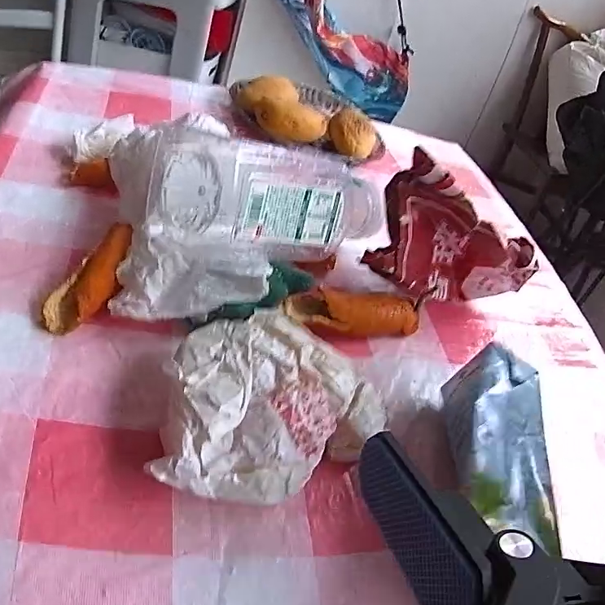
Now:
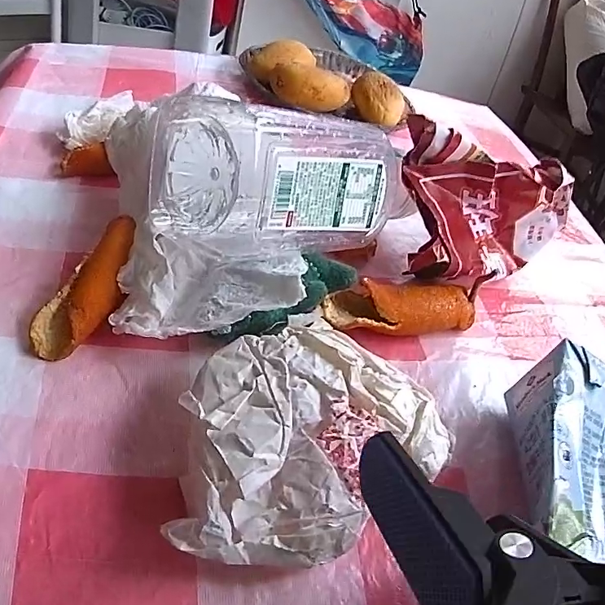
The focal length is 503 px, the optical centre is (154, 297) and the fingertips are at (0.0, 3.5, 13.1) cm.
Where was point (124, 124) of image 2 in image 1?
[126, 144]
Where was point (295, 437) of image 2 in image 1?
[253, 398]
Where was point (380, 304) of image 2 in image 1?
[332, 306]
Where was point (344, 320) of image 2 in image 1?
[302, 317]
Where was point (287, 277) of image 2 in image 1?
[254, 277]
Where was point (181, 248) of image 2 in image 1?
[170, 250]
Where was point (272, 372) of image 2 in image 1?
[238, 348]
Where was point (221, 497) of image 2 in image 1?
[194, 440]
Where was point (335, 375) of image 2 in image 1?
[288, 354]
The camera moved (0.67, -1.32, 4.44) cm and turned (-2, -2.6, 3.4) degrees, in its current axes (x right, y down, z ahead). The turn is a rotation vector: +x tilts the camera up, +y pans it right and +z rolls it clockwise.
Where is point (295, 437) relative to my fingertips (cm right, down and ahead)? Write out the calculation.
Match in image 1: (253, 398)
Lens distortion: too large to triangulate
Estimated depth ≈ 14.8 cm
Right of the camera ≈ 4.4 cm
Down from the camera ≈ 4.4 cm
From the fingertips = (right, down, depth) − fingertips = (4.4, 4.4, 14.8) − (0.0, 3.5, 13.1) = (4.4, 0.9, 1.7) cm
Between the fingers? maybe
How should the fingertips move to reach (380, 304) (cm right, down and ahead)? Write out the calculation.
Match in image 1: (332, 306)
Lens distortion: noticeable, but triangulation still works here
With the camera's turn undone = (332, 306) rotated by (2, 2.6, -3.4) degrees = (358, 277)
Parallax in y = 277 − 304 = -27 px
Pixels from centre = 277 − 297 = -20 px
Depth = (focal length × move down − pixels from centre × move ahead) / parallax = (503 × (-1.32) − (-20) × 4.44) / (-27) = (-663.96 − (-88.8)) / (-27) = -575.16 / (-27) = 21.3 cm
Right of the camera ≈ 10.3 cm
Down from the camera ≈ 0.3 cm
From the fingertips = (right, down, depth) − fingertips = (10.3, 0.3, 21.3) − (0.0, 3.5, 13.1) = (10.3, -3.2, 8.2) cm
Between the fingers? no
